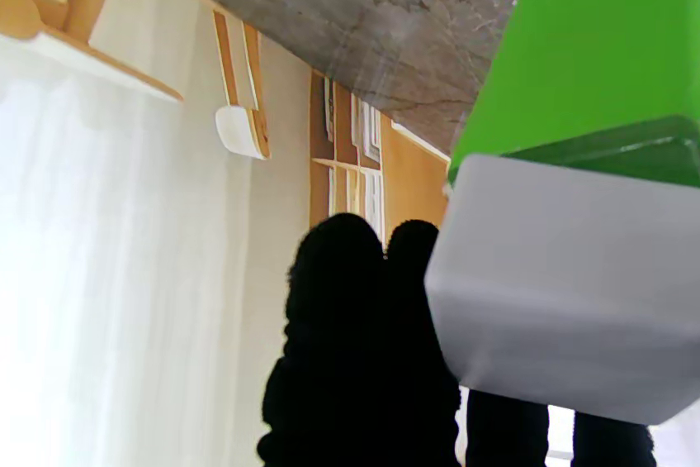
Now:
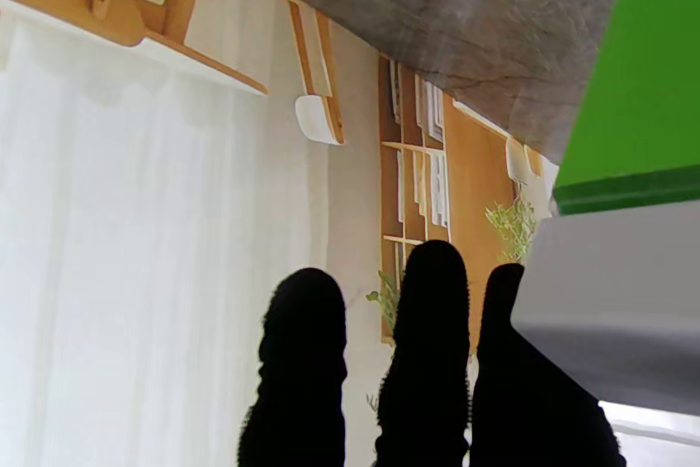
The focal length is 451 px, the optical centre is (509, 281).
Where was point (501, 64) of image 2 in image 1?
[438, 87]
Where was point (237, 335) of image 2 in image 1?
[132, 359]
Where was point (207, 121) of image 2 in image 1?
[111, 125]
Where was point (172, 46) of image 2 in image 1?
[73, 45]
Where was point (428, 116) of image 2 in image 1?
[364, 136]
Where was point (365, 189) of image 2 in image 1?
[291, 206]
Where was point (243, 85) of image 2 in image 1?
[156, 91]
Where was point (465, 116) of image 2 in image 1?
[404, 139]
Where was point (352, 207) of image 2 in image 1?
[277, 223]
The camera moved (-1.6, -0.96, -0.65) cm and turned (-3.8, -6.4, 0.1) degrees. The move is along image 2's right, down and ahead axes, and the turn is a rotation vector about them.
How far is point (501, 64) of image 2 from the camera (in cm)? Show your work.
In image 1: (438, 87)
Lens distortion: small
With the camera's turn undone = (438, 87) rotated by (3.8, 6.4, -0.1) degrees = (487, 53)
Shift in x = 487 - 501 = -14 px
Pixels from centre = 487 - 509 = -22 px
Depth = (focal length * move right - pixels from centre * move ahead) / shift = (451 * (-1.6) - (-22) * (-0.65)) / (-14) = (-721.6 - 14.3) / (-14) = -735.9 / (-14) = 52.6 cm
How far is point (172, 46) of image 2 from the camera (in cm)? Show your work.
In image 1: (73, 45)
Lens distortion: too large to triangulate
Depth ≈ 34.9 cm
